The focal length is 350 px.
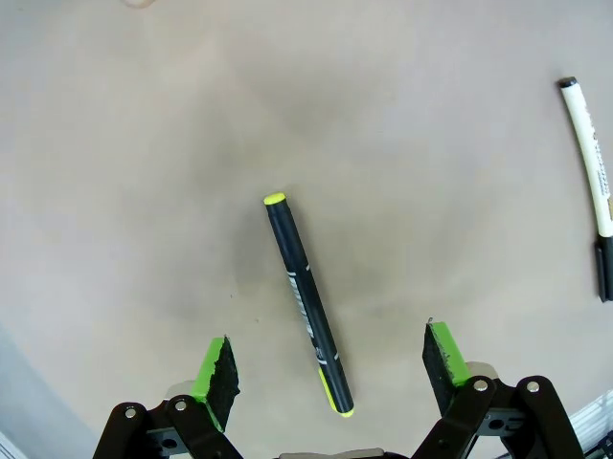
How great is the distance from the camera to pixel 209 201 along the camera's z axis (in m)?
0.152

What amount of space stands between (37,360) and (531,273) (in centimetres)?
34.2

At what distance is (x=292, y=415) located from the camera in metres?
0.196

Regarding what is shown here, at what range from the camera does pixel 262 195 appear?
0.494 feet

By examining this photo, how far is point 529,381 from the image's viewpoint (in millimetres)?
83

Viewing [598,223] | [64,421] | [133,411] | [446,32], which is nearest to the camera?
[133,411]

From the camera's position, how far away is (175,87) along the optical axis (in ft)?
0.444

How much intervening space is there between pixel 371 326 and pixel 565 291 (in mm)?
120

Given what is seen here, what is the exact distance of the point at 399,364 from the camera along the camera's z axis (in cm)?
17.9

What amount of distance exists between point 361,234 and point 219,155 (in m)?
0.072

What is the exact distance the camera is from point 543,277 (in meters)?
0.158

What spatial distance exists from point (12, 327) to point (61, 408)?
0.085 metres

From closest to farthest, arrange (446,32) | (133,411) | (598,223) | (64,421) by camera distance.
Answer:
1. (133,411)
2. (446,32)
3. (598,223)
4. (64,421)

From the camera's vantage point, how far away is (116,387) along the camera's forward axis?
0.652 feet

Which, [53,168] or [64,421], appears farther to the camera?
[64,421]

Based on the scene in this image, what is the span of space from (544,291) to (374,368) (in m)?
0.107

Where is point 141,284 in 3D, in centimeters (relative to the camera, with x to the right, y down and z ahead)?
(-8.7, 2.7, 16.9)

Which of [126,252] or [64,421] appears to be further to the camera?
[64,421]

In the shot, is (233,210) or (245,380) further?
(245,380)

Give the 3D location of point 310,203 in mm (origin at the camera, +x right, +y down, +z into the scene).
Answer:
(3, -13, 151)

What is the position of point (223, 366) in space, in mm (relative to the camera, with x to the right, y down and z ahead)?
(-31, 51, 124)

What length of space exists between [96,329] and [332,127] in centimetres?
18.0

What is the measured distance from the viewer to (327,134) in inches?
5.53
